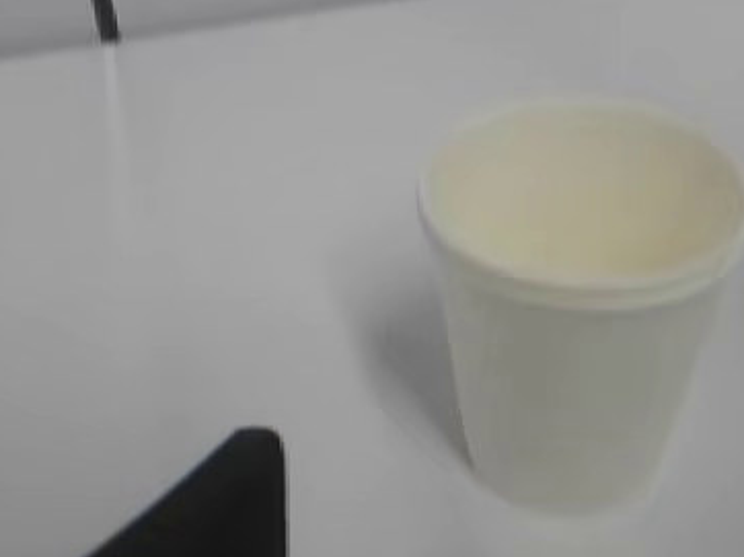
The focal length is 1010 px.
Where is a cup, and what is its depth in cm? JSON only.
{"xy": [584, 299], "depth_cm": 18.7}
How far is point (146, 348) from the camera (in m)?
0.28
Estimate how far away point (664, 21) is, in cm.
47.1
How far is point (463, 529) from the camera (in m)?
0.23
